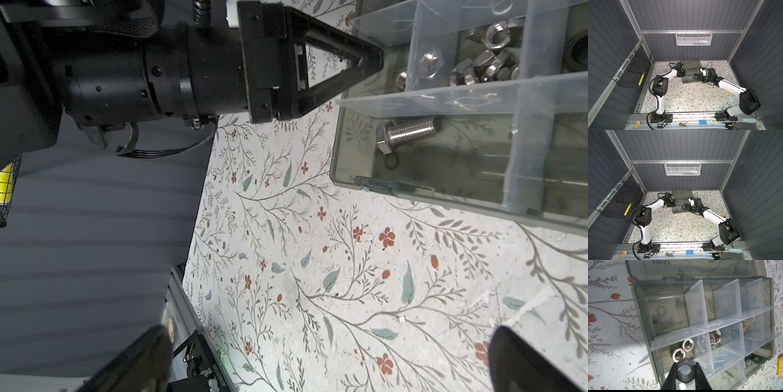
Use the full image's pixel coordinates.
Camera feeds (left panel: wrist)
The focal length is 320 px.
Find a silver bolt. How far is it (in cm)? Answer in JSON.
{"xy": [409, 130], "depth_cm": 26.0}
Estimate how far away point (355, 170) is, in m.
0.290
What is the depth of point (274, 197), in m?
0.431
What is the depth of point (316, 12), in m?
0.421
